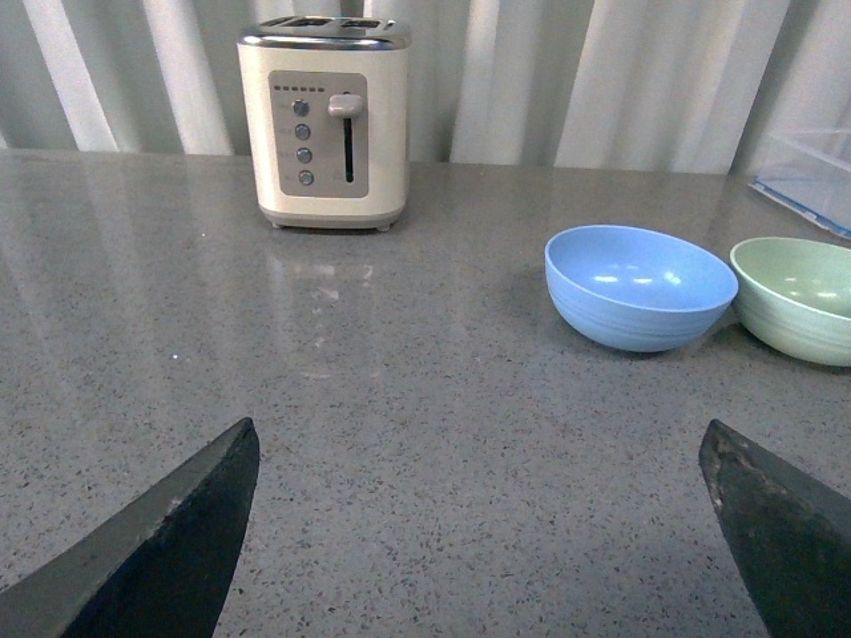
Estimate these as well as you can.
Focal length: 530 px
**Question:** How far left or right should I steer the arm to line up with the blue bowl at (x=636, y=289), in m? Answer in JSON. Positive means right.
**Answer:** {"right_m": 0.164}

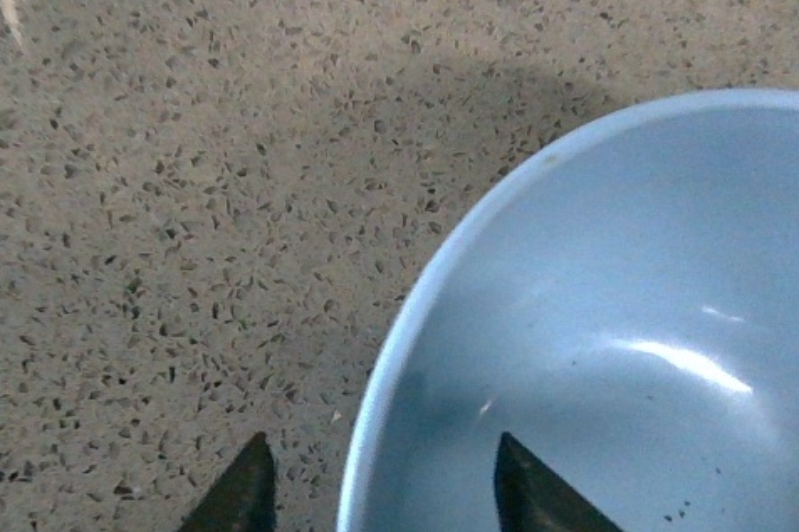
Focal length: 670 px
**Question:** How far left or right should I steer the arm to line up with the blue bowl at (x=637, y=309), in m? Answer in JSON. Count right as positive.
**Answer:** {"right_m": 0.052}

